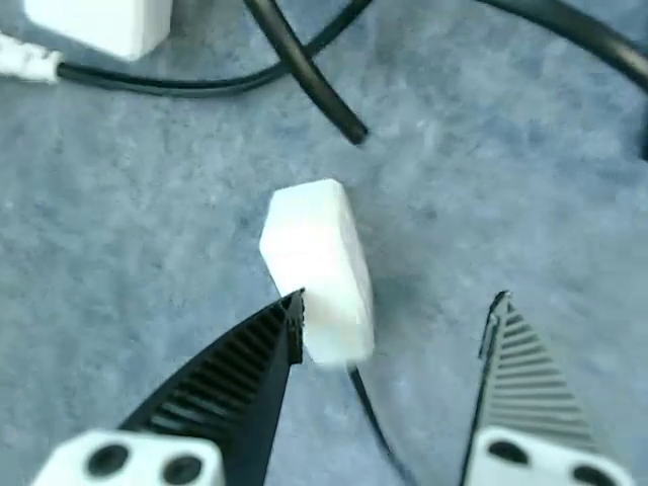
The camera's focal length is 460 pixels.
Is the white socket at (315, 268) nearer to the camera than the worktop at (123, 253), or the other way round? It looks like the white socket is nearer.
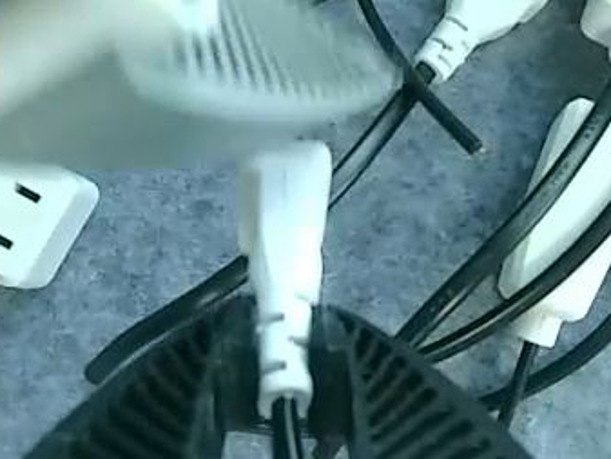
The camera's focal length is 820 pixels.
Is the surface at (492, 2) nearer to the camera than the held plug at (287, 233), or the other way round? It looks like the held plug at (287, 233) is nearer.
